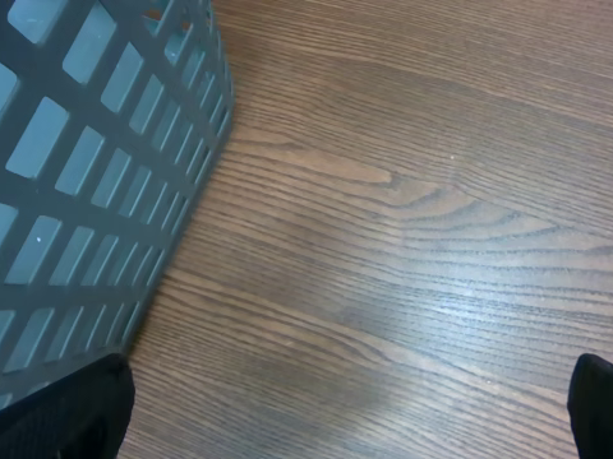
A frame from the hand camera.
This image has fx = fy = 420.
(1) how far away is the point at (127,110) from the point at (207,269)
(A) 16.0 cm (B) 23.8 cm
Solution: A
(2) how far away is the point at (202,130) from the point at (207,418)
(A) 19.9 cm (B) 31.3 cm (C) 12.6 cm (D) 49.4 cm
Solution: A
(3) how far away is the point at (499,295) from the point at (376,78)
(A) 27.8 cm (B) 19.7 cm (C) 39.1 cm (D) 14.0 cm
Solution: B
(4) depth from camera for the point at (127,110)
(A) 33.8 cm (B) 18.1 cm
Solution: B
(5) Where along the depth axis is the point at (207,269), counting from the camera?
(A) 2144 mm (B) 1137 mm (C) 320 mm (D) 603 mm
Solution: C
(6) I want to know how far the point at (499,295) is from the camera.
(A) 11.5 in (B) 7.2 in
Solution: A
